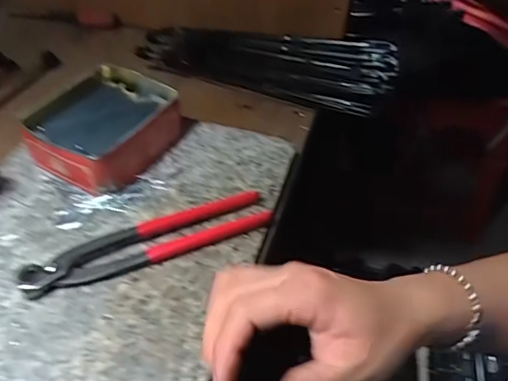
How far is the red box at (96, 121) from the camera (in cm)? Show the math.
Opposite edges: (48, 171), (168, 86)
Actual size parallel to the image plane ≈ 13.8 cm
Apparent size = √((168 - 48)² + (171 - 86)²) = 147 px
Focal length ≈ 480 px
Depth = focal length · actual size / apparent size = 480 · 13.8 / 147 = 45.1 cm
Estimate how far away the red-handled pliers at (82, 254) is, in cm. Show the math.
Opposite edges: (23, 294), (272, 212)
Actual size parallel to the image plane ≈ 20.9 cm
Apparent size = √((272 - 23)² + (294 - 212)²) = 262 px
Depth = focal length · actual size / apparent size = 480 · 20.9 / 262 = 38.3 cm
